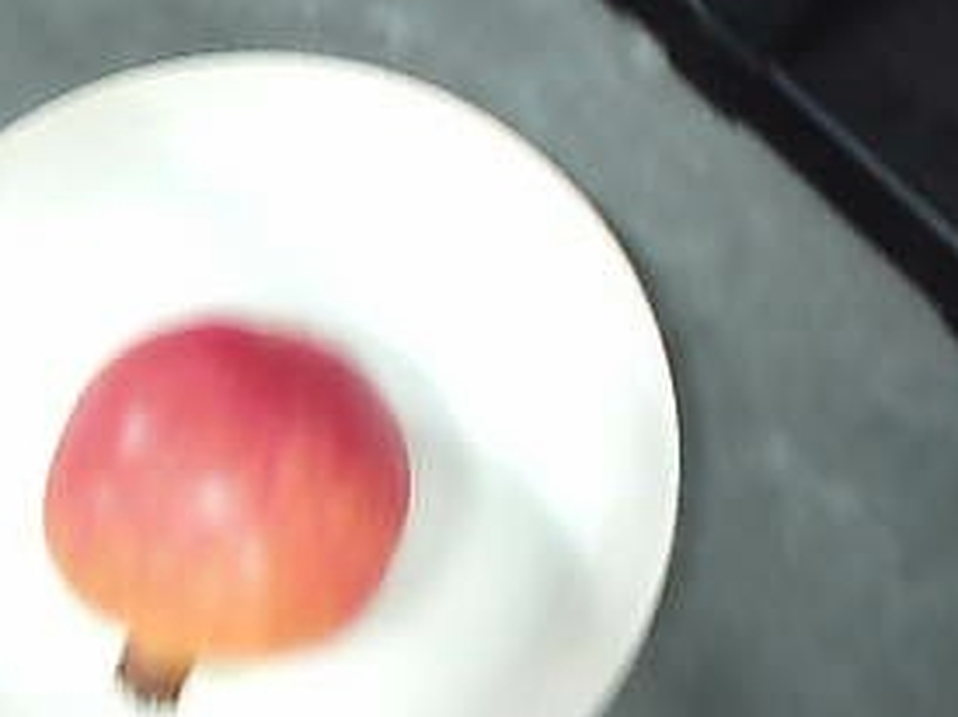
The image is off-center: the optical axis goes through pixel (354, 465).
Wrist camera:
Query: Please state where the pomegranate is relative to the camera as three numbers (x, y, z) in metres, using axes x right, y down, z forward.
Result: (-0.024, 0.006, 0.307)
